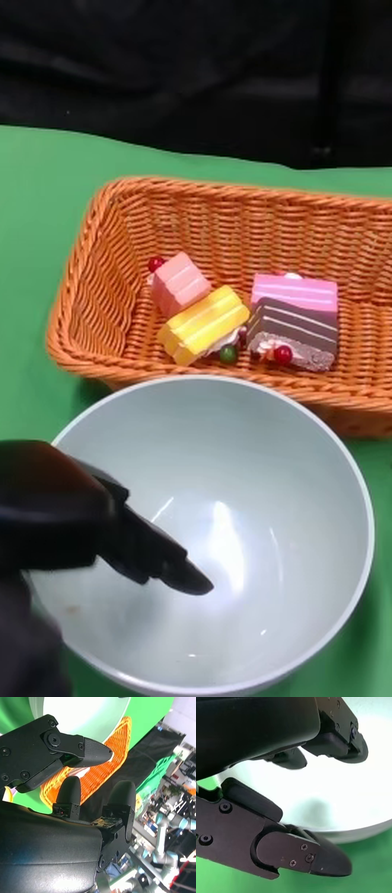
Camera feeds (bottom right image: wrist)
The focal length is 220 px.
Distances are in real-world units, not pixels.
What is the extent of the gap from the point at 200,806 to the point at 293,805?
0.166 metres

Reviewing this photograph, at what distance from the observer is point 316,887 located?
209 mm

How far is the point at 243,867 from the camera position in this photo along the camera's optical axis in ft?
0.361

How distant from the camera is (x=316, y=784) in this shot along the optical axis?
0.858ft

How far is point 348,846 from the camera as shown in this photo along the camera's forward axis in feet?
0.728

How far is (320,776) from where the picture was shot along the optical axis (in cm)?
26.6

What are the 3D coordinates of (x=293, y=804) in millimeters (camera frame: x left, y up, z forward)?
(0, -12, 262)

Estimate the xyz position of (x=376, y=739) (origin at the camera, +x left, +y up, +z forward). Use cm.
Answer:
(-10.5, 7.1, 26.6)

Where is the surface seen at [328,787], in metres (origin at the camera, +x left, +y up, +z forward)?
(-0.041, 0.009, 0.256)

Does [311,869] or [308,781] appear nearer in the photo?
[311,869]

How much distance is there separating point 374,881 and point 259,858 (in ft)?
0.464

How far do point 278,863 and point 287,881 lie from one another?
0.116 meters

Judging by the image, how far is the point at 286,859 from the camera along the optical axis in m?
0.115

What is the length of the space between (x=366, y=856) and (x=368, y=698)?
18.5cm

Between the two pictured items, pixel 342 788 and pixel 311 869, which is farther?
pixel 342 788

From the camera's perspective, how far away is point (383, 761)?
248 mm

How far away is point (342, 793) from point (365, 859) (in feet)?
0.252

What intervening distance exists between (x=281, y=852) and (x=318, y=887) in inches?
4.56

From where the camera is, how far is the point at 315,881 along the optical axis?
212 mm

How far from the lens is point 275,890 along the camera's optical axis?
0.216 metres

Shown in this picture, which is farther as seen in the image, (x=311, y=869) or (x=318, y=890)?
(x=318, y=890)
